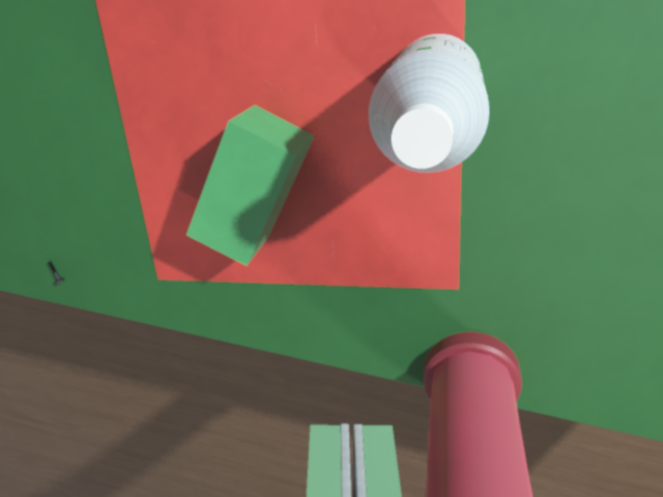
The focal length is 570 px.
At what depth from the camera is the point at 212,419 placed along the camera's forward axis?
149.2 cm

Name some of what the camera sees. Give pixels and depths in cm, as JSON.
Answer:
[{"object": "block", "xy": [249, 183], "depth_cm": 44.6}, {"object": "bolt", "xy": [56, 274], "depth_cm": 59.9}, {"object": "bottle", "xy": [432, 93], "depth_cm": 29.9}]

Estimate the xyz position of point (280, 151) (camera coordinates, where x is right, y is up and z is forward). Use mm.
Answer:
(-39, 73, 430)

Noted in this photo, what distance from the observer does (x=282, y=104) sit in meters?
0.478

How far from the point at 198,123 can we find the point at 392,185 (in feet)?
0.585

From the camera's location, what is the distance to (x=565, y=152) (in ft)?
1.478

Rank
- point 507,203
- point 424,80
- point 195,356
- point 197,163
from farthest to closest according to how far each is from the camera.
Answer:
1. point 195,356
2. point 197,163
3. point 507,203
4. point 424,80

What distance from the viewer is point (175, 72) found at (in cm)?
48.5

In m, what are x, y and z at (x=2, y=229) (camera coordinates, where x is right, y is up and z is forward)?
(-0.344, 0.020, 0.596)

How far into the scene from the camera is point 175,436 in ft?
5.072

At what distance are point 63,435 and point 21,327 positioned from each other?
0.363 m

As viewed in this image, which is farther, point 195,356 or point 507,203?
point 195,356

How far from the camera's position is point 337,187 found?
1.639ft

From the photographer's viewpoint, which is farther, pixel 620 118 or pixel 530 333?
pixel 530 333

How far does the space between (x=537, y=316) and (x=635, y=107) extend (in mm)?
194

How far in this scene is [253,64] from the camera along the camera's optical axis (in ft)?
1.539

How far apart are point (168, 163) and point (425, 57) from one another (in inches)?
11.42

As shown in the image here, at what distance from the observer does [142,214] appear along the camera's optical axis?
554 mm
